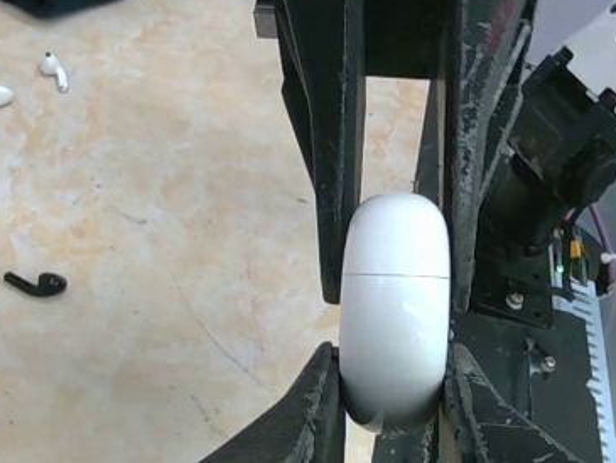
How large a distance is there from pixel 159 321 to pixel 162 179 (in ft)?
0.395

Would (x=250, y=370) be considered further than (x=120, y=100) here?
No

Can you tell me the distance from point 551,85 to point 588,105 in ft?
0.103

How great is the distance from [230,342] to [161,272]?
0.064m

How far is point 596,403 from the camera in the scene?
0.440 m

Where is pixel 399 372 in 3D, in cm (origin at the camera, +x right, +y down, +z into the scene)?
(1.6, 2.4, 11.2)

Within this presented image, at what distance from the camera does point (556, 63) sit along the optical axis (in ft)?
1.432

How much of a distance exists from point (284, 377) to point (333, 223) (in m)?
0.270

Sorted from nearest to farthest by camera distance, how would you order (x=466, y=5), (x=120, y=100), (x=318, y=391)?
1. (x=318, y=391)
2. (x=466, y=5)
3. (x=120, y=100)

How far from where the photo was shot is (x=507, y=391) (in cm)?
42.8

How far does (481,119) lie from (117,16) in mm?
529

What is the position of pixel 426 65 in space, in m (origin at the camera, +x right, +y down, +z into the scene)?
(0.034, -0.047, 0.189)

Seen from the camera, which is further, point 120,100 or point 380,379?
point 120,100

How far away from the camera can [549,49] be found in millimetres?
751

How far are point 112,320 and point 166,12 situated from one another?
33.8 centimetres

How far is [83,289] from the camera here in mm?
402

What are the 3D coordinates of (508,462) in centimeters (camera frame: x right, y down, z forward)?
(2.5, 2.9, 8.0)

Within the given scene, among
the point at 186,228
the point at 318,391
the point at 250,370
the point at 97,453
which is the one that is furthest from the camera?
the point at 186,228

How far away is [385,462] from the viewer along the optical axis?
15.18 inches

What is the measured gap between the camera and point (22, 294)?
0.390 m

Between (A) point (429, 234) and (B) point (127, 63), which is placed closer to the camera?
(A) point (429, 234)

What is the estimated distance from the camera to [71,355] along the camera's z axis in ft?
1.218

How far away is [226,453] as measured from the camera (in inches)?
3.48
